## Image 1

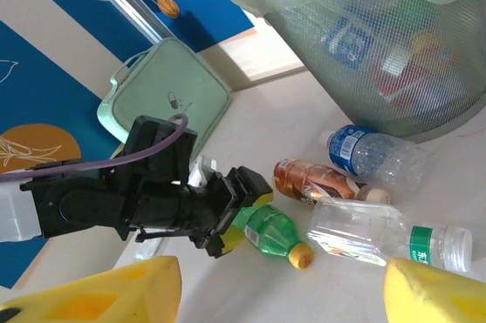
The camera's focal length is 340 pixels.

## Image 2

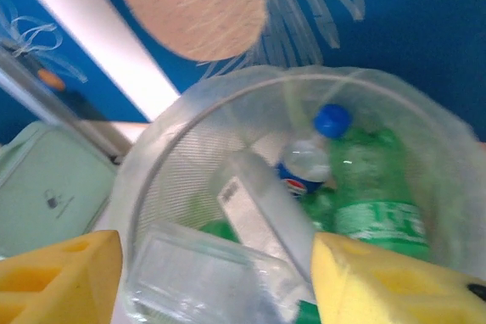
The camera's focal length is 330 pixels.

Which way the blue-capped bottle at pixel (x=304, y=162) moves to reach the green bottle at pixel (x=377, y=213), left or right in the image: right.
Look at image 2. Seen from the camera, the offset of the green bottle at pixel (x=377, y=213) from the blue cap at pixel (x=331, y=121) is 1cm to the right, 7cm down and 6cm back.
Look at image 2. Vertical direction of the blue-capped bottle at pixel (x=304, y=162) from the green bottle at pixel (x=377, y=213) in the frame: up
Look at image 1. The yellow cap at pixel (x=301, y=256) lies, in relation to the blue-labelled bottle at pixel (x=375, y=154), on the left side of it in the image.
